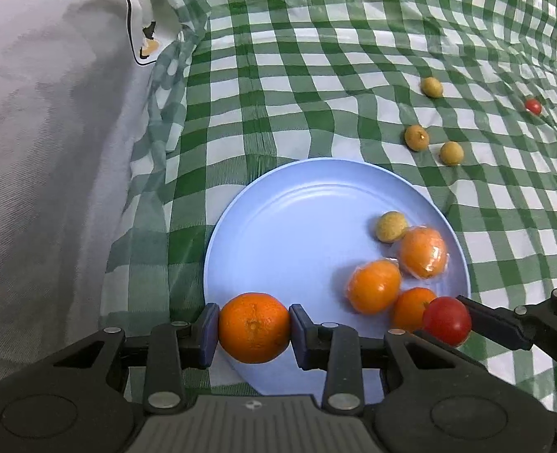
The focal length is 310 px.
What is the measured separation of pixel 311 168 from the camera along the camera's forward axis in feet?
0.807

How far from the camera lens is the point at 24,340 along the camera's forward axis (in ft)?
0.431

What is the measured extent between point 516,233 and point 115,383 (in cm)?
34.7

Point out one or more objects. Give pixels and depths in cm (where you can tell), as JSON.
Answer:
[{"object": "green-and-white checked cloth", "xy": [346, 64], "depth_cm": 35.2}, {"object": "orange", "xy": [254, 325], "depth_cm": 12.7}, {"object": "grey fabric-covered block", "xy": [38, 126], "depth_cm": 16.0}, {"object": "blue plate", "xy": [288, 225], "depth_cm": 23.4}, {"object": "small red tomato", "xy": [532, 106]}]

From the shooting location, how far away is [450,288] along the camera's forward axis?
208 mm

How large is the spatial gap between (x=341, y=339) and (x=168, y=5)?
46.8 centimetres

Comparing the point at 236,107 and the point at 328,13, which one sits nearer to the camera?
the point at 236,107

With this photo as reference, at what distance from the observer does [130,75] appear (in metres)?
0.324

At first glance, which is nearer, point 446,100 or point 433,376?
point 433,376

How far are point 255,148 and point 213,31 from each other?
273mm

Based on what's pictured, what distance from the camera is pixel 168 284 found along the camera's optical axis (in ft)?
0.620

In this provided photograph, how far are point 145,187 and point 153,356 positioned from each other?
0.181m

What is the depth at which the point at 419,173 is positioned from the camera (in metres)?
0.283

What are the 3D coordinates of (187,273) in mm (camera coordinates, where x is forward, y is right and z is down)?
(197, -60, 31)

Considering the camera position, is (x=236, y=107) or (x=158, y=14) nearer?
(x=236, y=107)

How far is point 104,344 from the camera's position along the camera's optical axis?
76 mm

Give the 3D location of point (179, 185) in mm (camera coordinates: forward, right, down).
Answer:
(236, -79, -34)

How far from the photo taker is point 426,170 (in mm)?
285
